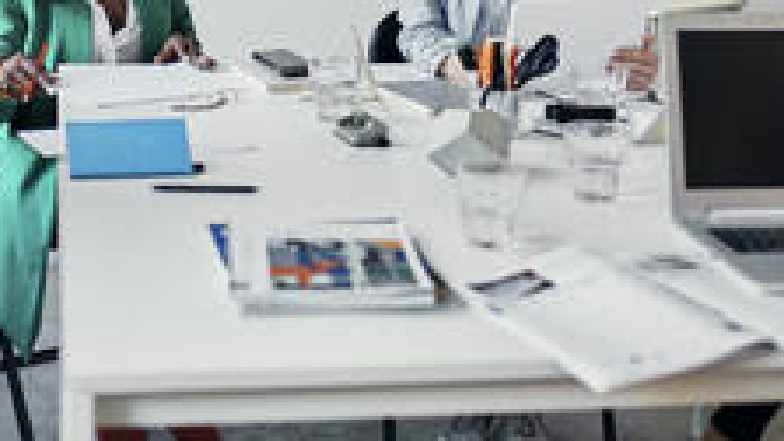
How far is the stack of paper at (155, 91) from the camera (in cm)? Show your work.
Edges: (54, 90), (256, 86)
Real size ~ 38.4 cm
Size in pixels = sqrt((256 - 54)**2 + (90 - 86)**2) = 202 px
Focal length ~ 1570 px
Distance from the camera = focal length * real size / size in pixels = 1570 * 38.4 / 202 = 298.5 cm
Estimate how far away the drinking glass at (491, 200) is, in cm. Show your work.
Edges: (499, 162), (499, 248)
Real size ~ 11.0 cm
Size in pixels = 248 - 162 = 86 px
Distance from the camera = focal length * real size / size in pixels = 1570 * 11.0 / 86 = 200.8 cm
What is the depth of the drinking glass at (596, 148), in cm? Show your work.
Edges: (594, 105), (608, 201)
Real size ~ 13.7 cm
Size in pixels = sqrt((608 - 594)**2 + (201 - 105)**2) = 97 px
Distance from the camera = focal length * real size / size in pixels = 1570 * 13.7 / 97 = 221.7 cm
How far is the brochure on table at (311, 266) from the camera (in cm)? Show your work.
Edges: (222, 269), (428, 266)
Real size ~ 23.7 cm
Size in pixels = sqrt((428 - 222)**2 + (269 - 266)**2) = 206 px
Distance from the camera = focal length * real size / size in pixels = 1570 * 23.7 / 206 = 180.6 cm
